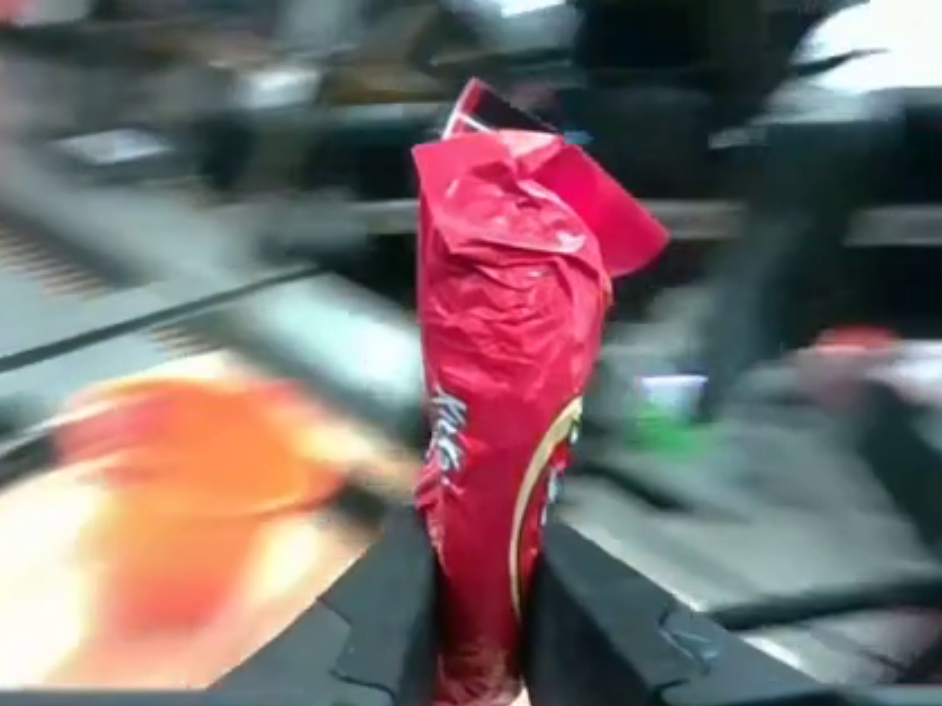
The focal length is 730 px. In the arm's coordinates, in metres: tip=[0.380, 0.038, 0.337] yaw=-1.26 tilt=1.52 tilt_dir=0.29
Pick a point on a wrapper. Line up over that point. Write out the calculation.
Wrapper: pixel (504, 268)
Where the gripper would land: (475, 538)
Offset right in the image ≈ -0.017 m (as if seen from straight overhead; perspective puts the point's pixel right of the landing spot)
Offset up in the image ≈ -0.009 m (as if seen from straight overhead; perspective puts the point's pixel above the landing spot)
Image right, in the arm's axes = (cos(yaw), sin(yaw)) = (cos(-1.26), sin(-1.26)) = (0.306, -0.952)
Image up, in the arm's axes = (-sin(yaw), cos(yaw)) = (0.952, 0.306)
Move = offset right * image right + offset up * image up = -0.017 * (0.306, -0.952) + (-0.009) * (0.952, 0.306) = (-0.014, 0.013) m
New position = tip + move = (0.380, 0.038) + (-0.014, 0.013) = (0.366, 0.051) m
Distance to move = sqrt((-0.014)^2 + 0.013^2) = 0.019 m
Lined up before moving (within 0.02 m)? 0.019 < 0.02, so yes
